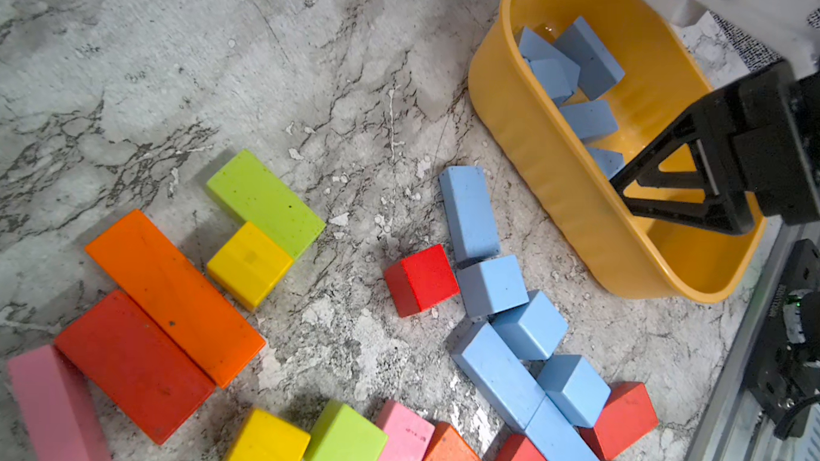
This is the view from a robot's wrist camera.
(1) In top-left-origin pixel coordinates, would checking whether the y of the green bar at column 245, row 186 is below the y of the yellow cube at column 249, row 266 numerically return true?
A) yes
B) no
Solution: A
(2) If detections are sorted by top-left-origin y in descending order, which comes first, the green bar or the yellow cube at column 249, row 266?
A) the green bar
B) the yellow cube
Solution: B
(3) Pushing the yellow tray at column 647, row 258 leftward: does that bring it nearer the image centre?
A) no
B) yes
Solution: B
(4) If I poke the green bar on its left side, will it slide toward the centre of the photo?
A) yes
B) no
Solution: A
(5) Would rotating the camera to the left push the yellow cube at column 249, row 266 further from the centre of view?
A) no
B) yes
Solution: A
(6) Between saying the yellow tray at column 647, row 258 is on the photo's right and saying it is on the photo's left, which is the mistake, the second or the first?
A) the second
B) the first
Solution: A
